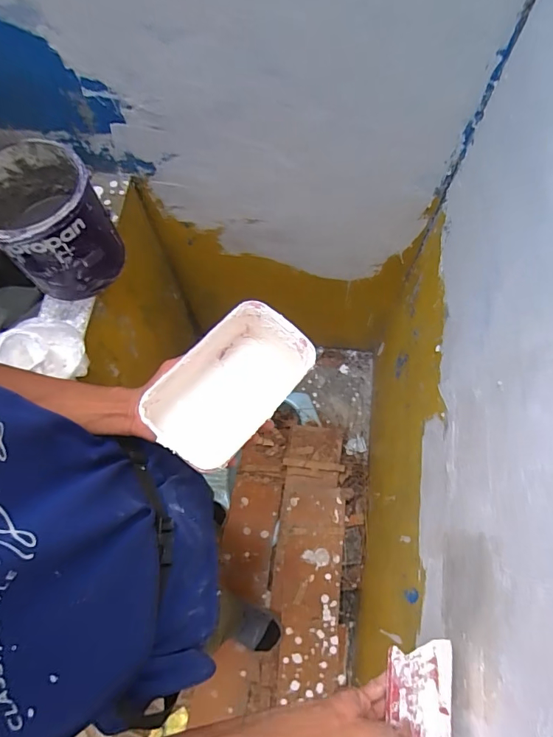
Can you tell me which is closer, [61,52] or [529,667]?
[529,667]

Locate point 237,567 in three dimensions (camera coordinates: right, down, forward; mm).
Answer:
(-114, 593, 1293)

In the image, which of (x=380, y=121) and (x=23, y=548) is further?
(x=380, y=121)

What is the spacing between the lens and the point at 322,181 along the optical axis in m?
0.899

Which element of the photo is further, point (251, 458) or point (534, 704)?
point (251, 458)

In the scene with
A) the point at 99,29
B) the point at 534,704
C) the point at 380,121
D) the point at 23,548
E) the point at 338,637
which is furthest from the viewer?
the point at 338,637

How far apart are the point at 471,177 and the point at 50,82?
0.722 m

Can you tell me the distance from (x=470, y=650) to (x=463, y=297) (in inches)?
21.90

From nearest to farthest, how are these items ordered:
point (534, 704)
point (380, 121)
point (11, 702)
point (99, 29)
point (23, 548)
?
point (11, 702) → point (23, 548) → point (534, 704) → point (99, 29) → point (380, 121)

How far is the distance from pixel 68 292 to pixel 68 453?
1.463 ft

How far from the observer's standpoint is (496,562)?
46.8cm

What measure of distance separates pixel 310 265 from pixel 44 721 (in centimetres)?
100.7

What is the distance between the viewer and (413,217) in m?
0.921

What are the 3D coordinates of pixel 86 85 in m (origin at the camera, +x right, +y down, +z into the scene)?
(-0.304, -0.455, 0.731)

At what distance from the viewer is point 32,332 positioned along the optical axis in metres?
0.695

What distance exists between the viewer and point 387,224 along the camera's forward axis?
95.5 centimetres

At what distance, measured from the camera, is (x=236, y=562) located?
1291 millimetres

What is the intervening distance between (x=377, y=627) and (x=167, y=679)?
0.876 meters

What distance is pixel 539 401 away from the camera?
0.441 m

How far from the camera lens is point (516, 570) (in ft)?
1.422

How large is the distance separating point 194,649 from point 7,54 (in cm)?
89.5

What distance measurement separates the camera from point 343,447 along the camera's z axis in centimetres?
140.9

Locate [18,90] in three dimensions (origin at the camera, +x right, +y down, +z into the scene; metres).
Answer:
(-0.419, -0.453, 0.741)
